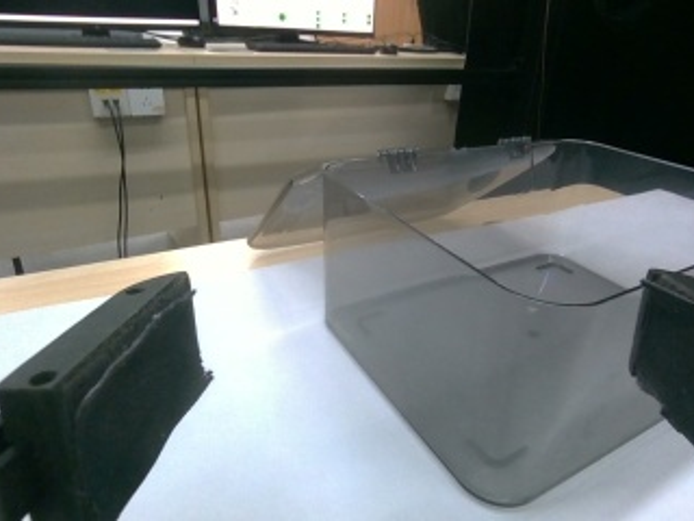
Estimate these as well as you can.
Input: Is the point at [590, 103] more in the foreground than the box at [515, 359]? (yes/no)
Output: no
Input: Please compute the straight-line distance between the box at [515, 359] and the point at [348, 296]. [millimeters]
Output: Roughly 114 mm in a straight line.
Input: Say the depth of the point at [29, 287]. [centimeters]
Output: Estimated at 36.2 cm.
